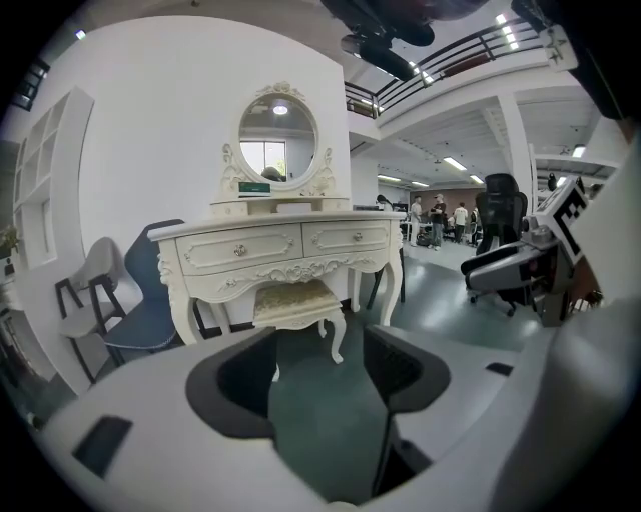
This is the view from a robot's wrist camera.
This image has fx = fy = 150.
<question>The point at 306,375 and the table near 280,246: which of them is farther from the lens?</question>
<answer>The point at 306,375</answer>
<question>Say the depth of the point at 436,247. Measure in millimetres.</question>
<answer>Roughly 3325 millimetres</answer>
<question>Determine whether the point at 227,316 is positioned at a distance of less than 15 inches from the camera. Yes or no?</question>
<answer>No</answer>
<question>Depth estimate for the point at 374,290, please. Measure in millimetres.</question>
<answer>Roughly 1028 millimetres</answer>
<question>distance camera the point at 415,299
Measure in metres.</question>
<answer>Roughly 1.102 metres</answer>
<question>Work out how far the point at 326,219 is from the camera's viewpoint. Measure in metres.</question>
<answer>Roughly 0.468 metres</answer>
